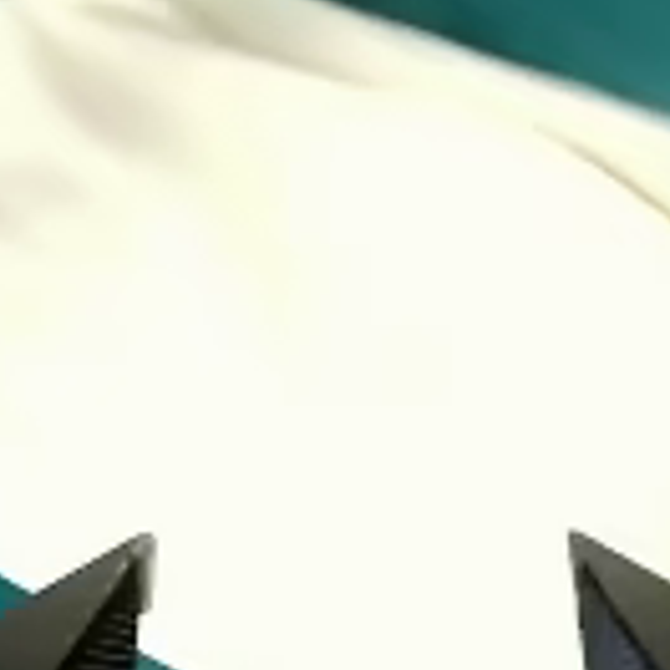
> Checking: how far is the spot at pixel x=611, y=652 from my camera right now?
14.4 centimetres.
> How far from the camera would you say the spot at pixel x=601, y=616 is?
14.7 centimetres.
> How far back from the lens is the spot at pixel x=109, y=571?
14.9 centimetres.
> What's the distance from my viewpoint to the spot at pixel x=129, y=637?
15.4 centimetres.
